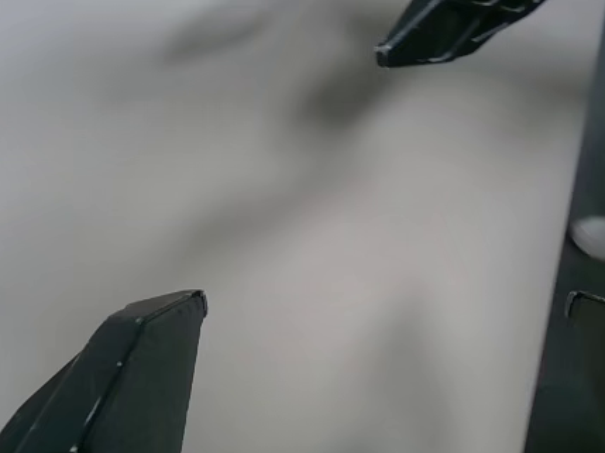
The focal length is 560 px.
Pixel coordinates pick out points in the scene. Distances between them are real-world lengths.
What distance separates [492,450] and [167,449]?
0.313 ft

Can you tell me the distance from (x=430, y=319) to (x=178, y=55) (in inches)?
5.62

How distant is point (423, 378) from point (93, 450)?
0.11 metres

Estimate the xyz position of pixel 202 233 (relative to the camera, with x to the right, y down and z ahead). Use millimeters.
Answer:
(-30, 2, 170)

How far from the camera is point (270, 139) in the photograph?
0.670ft

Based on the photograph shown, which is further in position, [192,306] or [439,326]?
[439,326]

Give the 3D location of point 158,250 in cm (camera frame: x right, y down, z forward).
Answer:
(-4.1, 0.7, 16.3)

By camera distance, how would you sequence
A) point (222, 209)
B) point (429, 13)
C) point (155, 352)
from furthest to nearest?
point (222, 209)
point (429, 13)
point (155, 352)

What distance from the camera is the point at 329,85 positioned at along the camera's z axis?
230mm

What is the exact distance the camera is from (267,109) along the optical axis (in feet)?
0.70

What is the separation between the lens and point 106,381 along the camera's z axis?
2.64 inches

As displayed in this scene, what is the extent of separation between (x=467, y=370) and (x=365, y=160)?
86 mm

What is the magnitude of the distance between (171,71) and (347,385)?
5.49 inches

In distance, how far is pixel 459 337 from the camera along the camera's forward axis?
0.528 feet

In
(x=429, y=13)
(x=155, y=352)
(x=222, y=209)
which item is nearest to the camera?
(x=155, y=352)

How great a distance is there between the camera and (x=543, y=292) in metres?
0.18

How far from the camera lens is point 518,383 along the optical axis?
6.06 inches

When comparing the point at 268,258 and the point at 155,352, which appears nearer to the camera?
the point at 155,352

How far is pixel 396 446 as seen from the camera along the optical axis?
0.446ft

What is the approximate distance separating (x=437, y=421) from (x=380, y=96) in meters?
0.14

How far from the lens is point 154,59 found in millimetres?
221

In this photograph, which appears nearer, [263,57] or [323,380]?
[323,380]

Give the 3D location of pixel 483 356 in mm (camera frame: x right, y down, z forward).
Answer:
(53, 38, 159)
